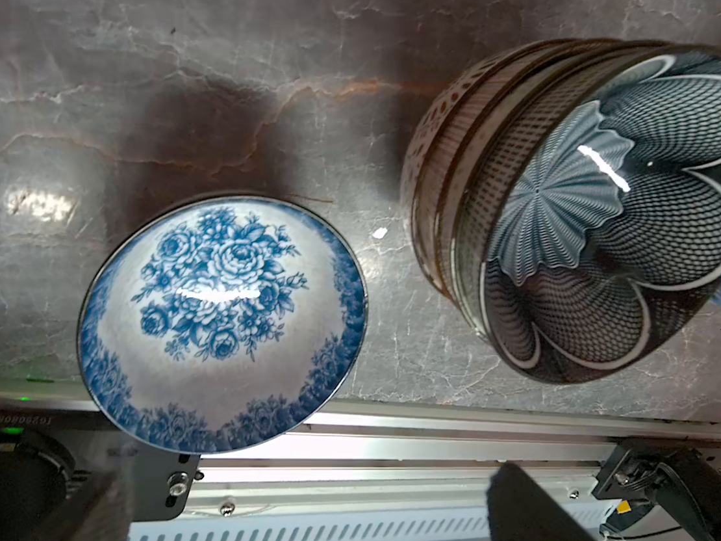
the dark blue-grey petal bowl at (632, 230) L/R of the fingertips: right
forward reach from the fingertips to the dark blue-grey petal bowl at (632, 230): 4.2 inches
